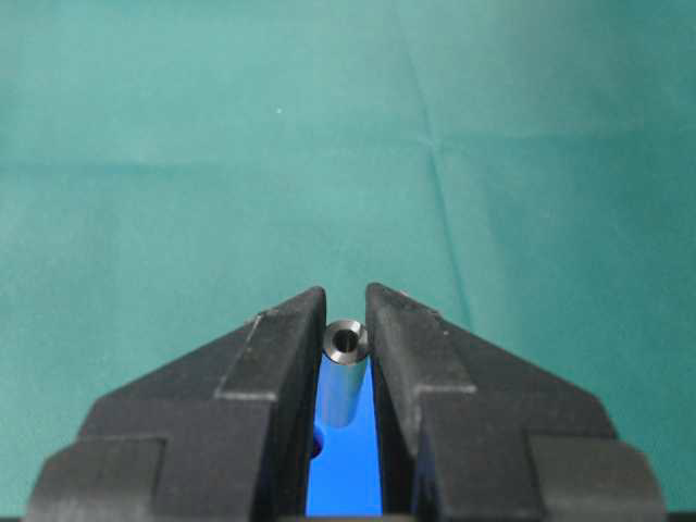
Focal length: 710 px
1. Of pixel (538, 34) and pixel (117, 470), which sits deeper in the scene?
pixel (538, 34)
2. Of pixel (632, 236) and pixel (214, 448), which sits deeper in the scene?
pixel (632, 236)
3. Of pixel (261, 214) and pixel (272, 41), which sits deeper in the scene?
pixel (272, 41)
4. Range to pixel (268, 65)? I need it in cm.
35.1 cm
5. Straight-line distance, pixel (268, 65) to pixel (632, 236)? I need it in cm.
19.1 cm
